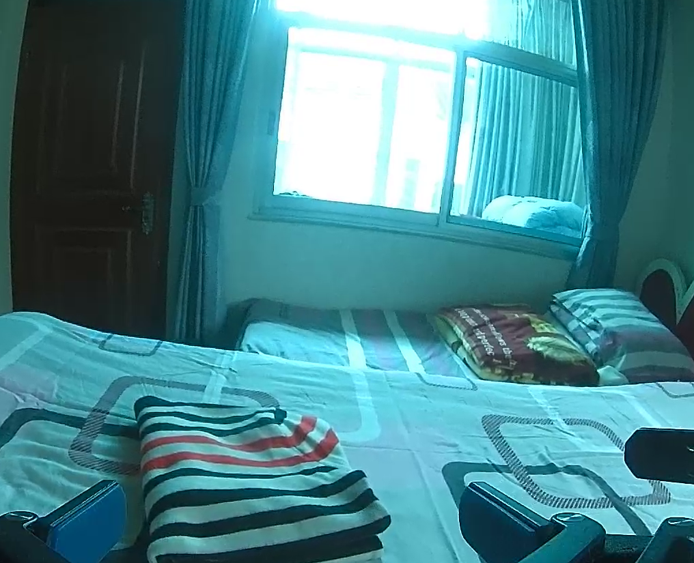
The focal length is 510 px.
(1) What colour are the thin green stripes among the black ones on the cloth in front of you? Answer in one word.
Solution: Red
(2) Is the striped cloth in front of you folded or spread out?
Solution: The striped cloth is folded.
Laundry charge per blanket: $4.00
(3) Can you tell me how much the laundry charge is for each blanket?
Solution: $4.00 per blanket
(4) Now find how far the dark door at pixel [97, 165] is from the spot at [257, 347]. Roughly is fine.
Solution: The vector from the spot at [257, 347] to the dark door at pixel [97, 165] has a length of 1.2 meters.
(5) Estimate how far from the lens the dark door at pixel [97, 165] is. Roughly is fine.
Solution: The dark door at pixel [97, 165] is at a depth of 2.1 meters.
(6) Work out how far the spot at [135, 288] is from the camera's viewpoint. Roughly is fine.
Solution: In this image, the depth of the spot at [135, 288] is roughly 2.2 meters.
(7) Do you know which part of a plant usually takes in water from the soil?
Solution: The roots usually take in water from the soil.
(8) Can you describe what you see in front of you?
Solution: I see a bedroom with a striped cloth on a patterned bedspread, pillows near a bright window, curtains and a door.
